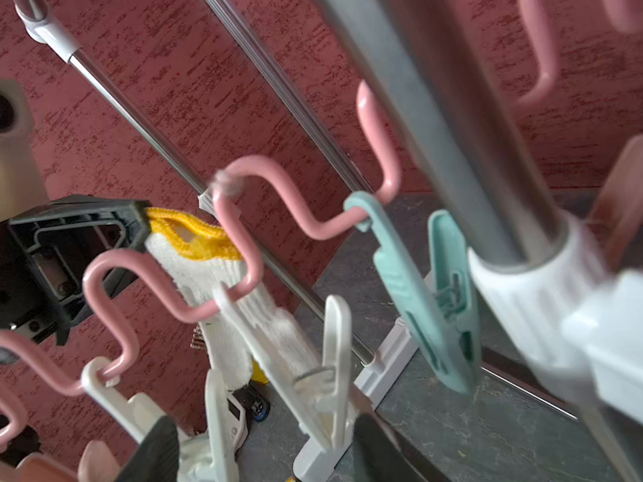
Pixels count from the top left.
From the camera's viewpoint, the farther of the surface at (113, 206) and the surface at (609, 52) is the surface at (609, 52).
From where the picture was taken, the surface at (608, 35) is about 18.1 inches away.
Taking depth into account, the surface at (609, 52) and the surface at (580, 398) are 20.1 inches apart.
The surface at (533, 257) has a depth from the camera of 3.5 inches.
In the real scene, the surface at (533, 257) and the surface at (407, 49) are separated by 2.1 inches, point to point.
The surface at (580, 398) appears at a camera distance of 4.4 inches.
The surface at (82, 295) lies at roughly 7.1 inches from the camera.
The z-distance from the camera to the surface at (407, 49) is 2.6 inches.
